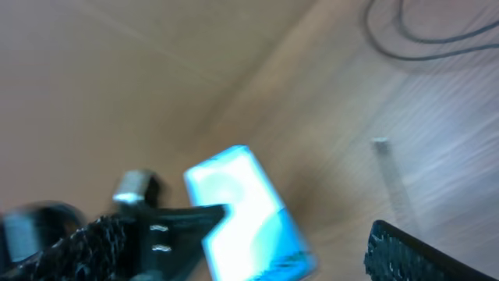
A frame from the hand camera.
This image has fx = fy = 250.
Could you tell me how far to the left or right the phone is from the fingers, in centimetres?
0.7 centimeters to the right
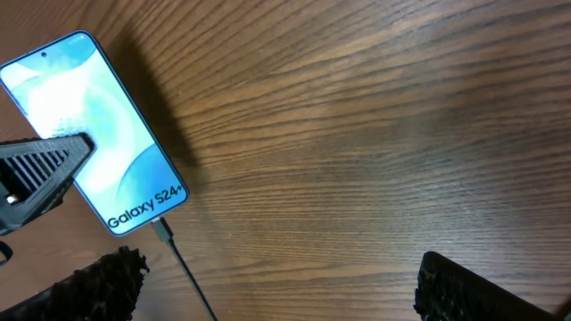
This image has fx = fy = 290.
Could you tell me how far to the left or right the phone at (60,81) is from the fingers, in centimetres?
17.6 centimeters to the left
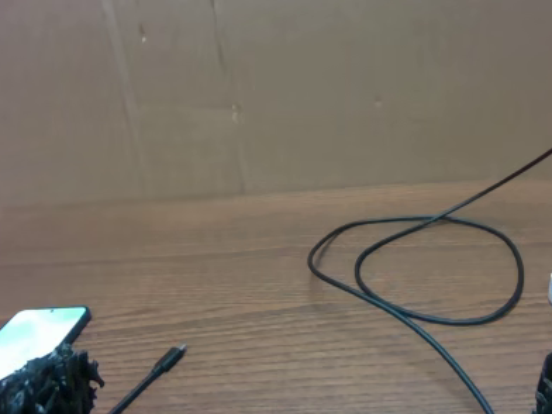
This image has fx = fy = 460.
Could you tell me how far to the left or right the phone is from the fingers, in centimetres?
25.2 centimeters to the left
